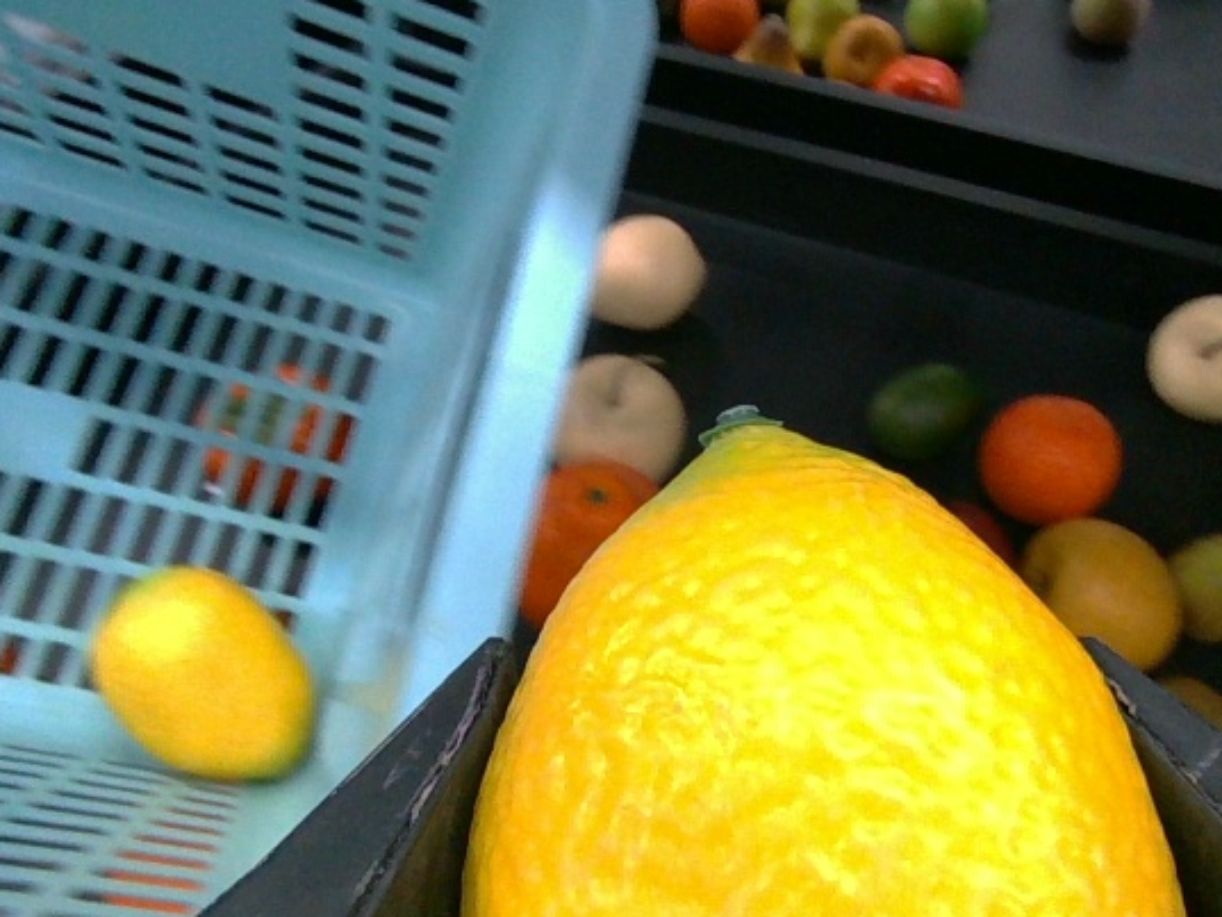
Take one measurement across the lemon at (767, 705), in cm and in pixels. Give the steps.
Real span ≈ 5.2 cm
Edges: (510, 705), (1116, 705)
Apparent span = 1116 - 510 = 606 px
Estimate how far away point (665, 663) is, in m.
0.068
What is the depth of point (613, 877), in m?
0.062
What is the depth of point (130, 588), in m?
0.319
